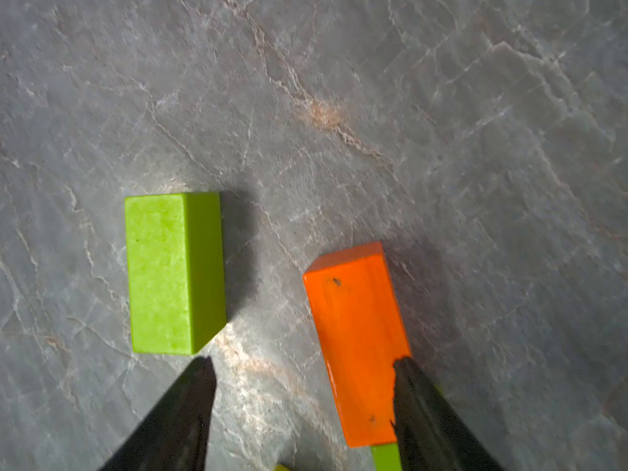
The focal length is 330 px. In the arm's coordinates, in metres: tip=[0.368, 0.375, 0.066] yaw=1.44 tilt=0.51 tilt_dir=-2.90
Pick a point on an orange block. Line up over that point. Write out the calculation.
Orange block: at (349, 285)
Spot straight below the gripper: (311, 345)
Offset right in the picture ≈ 0.013 m
Offset up in the picture ≈ 0.022 m
Picture right, in the arm's axes = (cos(yaw), sin(yaw)) = (cos(1.44), sin(1.44)) = (0.130, 0.991)
Picture up, in the arm's axes = (-sin(yaw), cos(yaw)) = (-0.991, 0.130)
Move = offset right · picture right + offset up · picture up = 0.013 · (0.130, 0.991) + 0.022 · (-0.991, 0.130) = (-0.020, 0.016) m
Goal = tip + move = (0.368, 0.375) + (-0.020, 0.016) = (0.348, 0.391) m
Length of the move = √((-0.020)² + 0.016²) = 0.026 m
Lined up to begin with (within 0.02 m)? 0.026 ≥ 0.02, so no
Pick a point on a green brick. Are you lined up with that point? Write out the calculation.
Green brick: at (175, 222)
Spot straight below the gripper: (311, 345)
Offset right in the picture ≈ -0.054 m
Offset up in the picture ≈ 0.041 m
Picture right, in the arm's axes = (cos(yaw), sin(yaw)) = (cos(1.44), sin(1.44)) = (0.130, 0.991)
Picture up, in the arm's axes = (-sin(yaw), cos(yaw)) = (-0.991, 0.130)
Move = offset right · picture right + offset up · picture up = -0.054 · (0.130, 0.991) + 0.041 · (-0.991, 0.130) = (-0.048, -0.048) m
Goal = tip + move = (0.368, 0.375) + (-0.048, -0.048) = (0.320, 0.327) m
Length of the move = √((-0.048)² + (-0.048)²) = 0.068 m
Lined up (within 0.02 m)? 0.068 ≥ 0.02, so no
